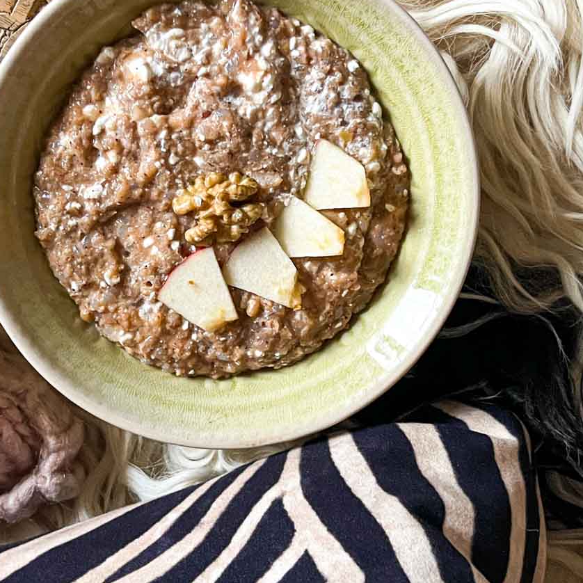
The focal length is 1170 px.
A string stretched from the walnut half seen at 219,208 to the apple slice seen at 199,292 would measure one inch.
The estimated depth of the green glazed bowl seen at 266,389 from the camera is sixteen inches.
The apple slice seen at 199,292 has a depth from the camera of fifteen inches.
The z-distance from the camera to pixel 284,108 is fifteen inches.
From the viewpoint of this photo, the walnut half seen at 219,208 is fifteen inches away.
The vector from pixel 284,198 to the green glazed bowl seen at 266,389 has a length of three inches.
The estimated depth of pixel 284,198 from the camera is fifteen inches.
